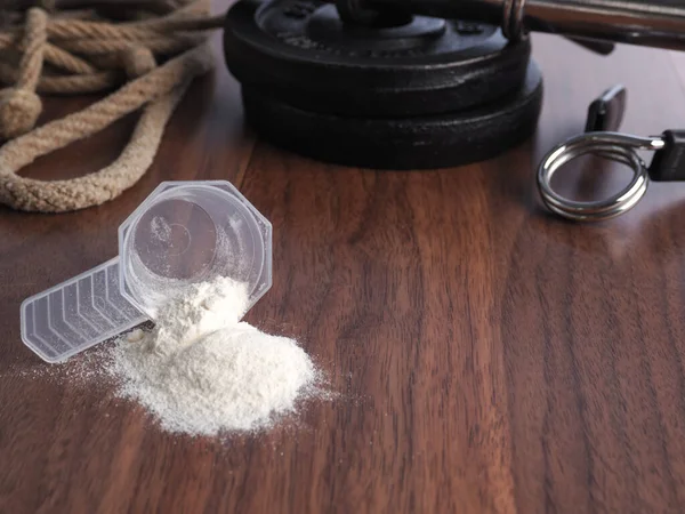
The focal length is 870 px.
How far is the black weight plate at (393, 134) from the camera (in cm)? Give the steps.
Endpoints: (246, 119), (543, 94)
Actual span ≈ 20.3 cm
Span in the image = √((543 - 246)² + (119 - 94)²) = 298 px
Depth = focal length · actual span / span in the image = 870 · 20.3 / 298 = 59.3 cm
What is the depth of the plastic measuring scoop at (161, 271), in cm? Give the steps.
Endpoints: (20, 306), (271, 232)
Actual span ≈ 13.7 cm
Span in the image = √((271 - 20)² + (306 - 232)²) = 262 px
Depth = focal length · actual span / span in the image = 870 · 13.7 / 262 = 45.5 cm
